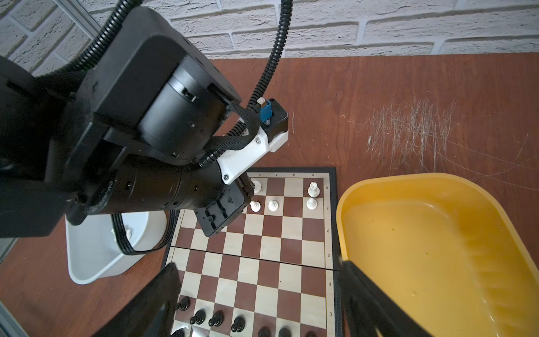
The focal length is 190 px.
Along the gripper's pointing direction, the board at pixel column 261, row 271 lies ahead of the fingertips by 12.2 centimeters.
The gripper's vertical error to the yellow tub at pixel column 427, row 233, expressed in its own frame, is 10.5 centimeters down.
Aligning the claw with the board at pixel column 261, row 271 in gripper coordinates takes 0.7 centimeters right and 17.3 centimeters down.
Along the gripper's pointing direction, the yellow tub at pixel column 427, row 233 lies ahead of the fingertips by 12.5 centimeters.
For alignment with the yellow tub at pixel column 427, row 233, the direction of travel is right.
